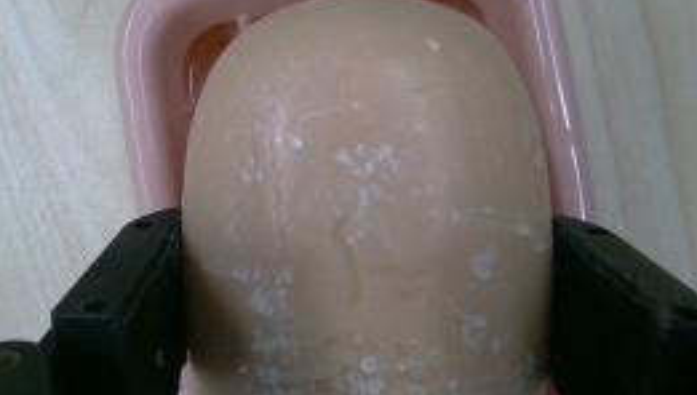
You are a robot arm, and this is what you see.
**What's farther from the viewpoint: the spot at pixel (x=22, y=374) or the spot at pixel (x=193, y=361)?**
spot at pixel (x=193, y=361)

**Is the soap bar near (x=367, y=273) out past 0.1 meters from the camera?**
No

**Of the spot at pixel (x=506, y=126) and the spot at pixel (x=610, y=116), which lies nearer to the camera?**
spot at pixel (x=506, y=126)

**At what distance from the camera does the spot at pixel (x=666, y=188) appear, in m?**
0.151

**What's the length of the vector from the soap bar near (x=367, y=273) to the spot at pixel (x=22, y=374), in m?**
0.040

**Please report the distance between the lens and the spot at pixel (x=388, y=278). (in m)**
0.070

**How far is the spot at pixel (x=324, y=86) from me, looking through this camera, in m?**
0.074

